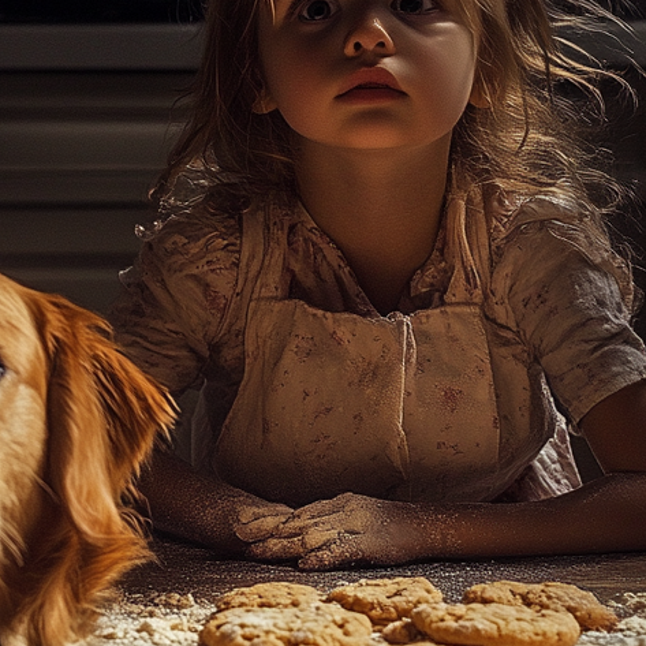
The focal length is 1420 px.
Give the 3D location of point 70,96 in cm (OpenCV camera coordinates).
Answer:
(-39, -35, 218)

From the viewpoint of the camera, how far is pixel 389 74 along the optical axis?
3.77ft

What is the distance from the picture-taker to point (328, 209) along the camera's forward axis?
135 centimetres

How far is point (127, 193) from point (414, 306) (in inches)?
38.3

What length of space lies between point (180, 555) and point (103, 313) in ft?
4.01

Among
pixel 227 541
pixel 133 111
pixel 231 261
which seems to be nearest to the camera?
pixel 227 541

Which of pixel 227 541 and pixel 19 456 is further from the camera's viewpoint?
pixel 227 541

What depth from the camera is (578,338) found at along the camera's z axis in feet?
4.02

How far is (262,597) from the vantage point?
84 cm

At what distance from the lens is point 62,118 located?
219 cm

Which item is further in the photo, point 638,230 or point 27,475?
point 638,230

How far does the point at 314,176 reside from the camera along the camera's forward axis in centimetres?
135

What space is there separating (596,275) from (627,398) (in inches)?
5.3

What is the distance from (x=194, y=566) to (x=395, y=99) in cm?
43

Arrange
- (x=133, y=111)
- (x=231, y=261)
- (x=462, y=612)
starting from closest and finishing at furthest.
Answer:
(x=462, y=612) → (x=231, y=261) → (x=133, y=111)

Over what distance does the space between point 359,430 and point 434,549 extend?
0.31m

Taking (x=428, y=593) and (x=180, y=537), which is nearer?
(x=428, y=593)

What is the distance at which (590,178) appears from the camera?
160 cm

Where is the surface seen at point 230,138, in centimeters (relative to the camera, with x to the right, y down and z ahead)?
(-9, -18, 139)

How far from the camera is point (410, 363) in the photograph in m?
1.31

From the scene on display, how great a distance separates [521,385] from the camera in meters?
1.35

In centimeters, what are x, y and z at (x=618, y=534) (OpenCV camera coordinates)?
(21, 15, 103)

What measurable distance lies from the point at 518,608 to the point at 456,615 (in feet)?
0.16
